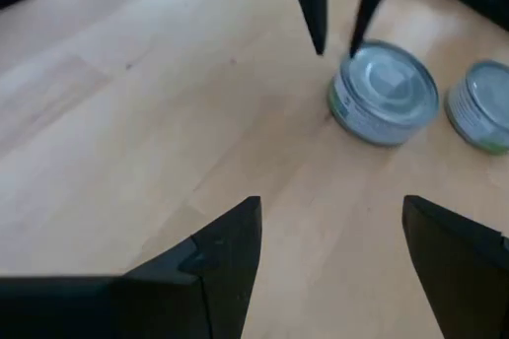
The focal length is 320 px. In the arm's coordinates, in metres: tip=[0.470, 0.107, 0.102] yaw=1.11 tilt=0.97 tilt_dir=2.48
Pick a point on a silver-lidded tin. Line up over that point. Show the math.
Silver-lidded tin: pixel (384, 103)
Spot straight below the gripper: (269, 278)
Gap right in the image ≈ 0.070 m
Gap up in the image ≈ 0.121 m
Image right, in the arm's axes = (cos(yaw), sin(yaw)) = (cos(1.11), sin(1.11)) = (0.445, 0.896)
Image up, in the arm's axes = (-sin(yaw), cos(yaw)) = (-0.896, 0.445)
Move = gap right × image right + gap up × image up = 0.070 × (0.445, 0.896) + 0.121 × (-0.896, 0.445) = (-0.077, 0.117) m
New position = tip + move = (0.470, 0.107) + (-0.077, 0.117) = (0.393, 0.224) m
Distance to move = √((-0.077)² + 0.117²) = 0.140 m
Lined up before the move (within 0.02 m)? 0.140 ≥ 0.02, so no
